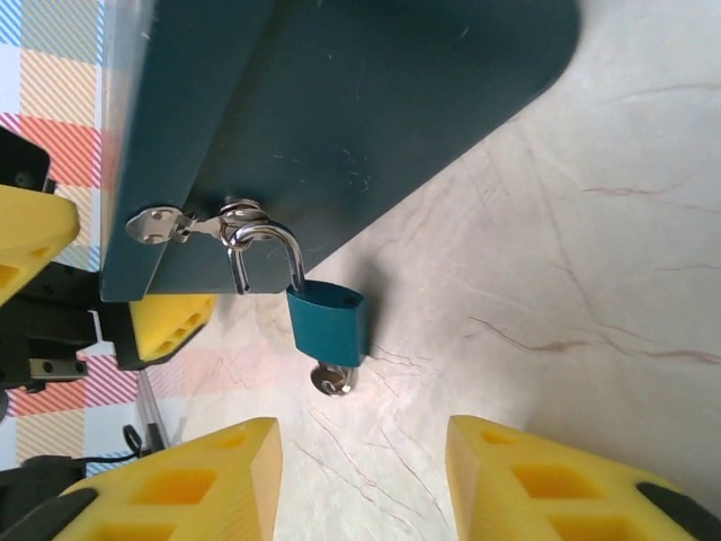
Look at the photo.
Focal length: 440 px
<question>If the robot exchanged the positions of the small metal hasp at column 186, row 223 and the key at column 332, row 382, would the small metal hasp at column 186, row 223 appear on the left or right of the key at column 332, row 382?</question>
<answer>right</answer>
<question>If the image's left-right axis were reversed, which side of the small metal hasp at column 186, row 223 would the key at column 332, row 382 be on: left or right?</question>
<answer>left</answer>
